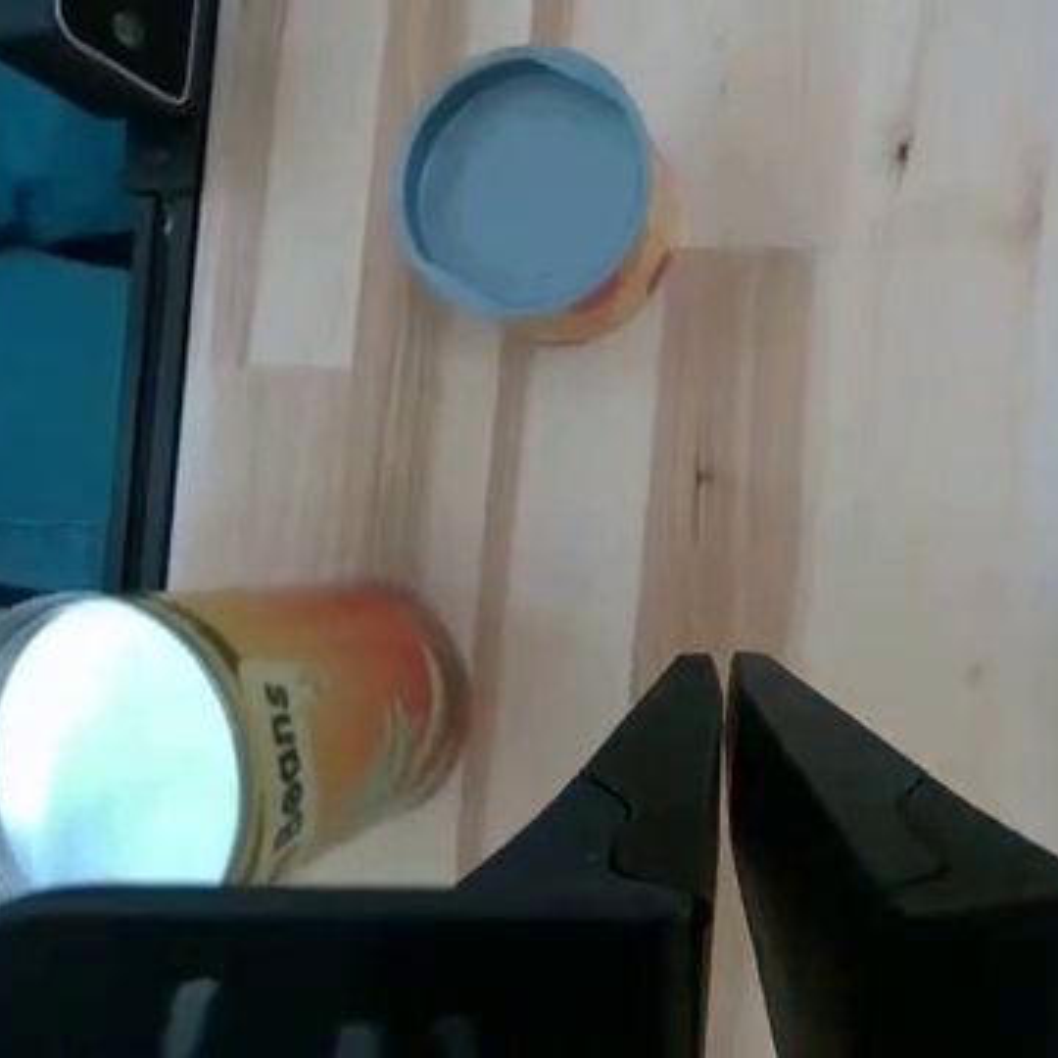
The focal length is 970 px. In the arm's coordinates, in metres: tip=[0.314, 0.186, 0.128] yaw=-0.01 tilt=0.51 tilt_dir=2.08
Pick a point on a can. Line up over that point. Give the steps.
Can: pixel (183, 733)
Spot straight below the gripper: (824, 655)
Offset right in the picture ≈ -0.102 m
Offset up in the picture ≈ -0.011 m
Picture right, in the arm's axes = (cos(yaw), sin(yaw)) = (cos(-0.01), sin(-0.01)) = (1.000, -0.010)
Picture up, in the arm's axes = (-sin(yaw), cos(yaw)) = (0.010, 1.000)
Move = offset right * picture right + offset up * picture up = -0.102 * (1.000, -0.010) + (-0.011) * (0.010, 1.000) = (-0.102, -0.010) m
Target = tip + move = (0.314, 0.186) + (-0.102, -0.010) = (0.212, 0.176) m
Distance to move = sqrt((-0.102)^2 + (-0.010)^2) = 0.102 m
Already lined up (within 0.02 m)? 0.102 >= 0.02, so no
